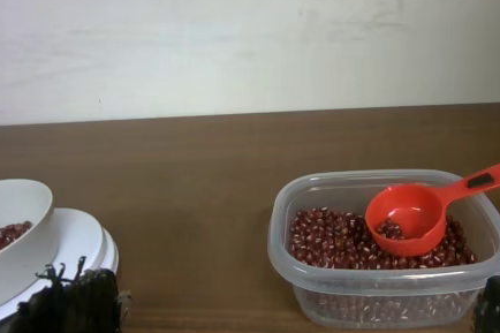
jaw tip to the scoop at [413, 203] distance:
8.9 inches
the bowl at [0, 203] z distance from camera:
12.5 inches
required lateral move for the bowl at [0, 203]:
Left
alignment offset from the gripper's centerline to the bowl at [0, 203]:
Left: 10.2 inches; down: 3.9 inches
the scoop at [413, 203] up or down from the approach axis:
Down
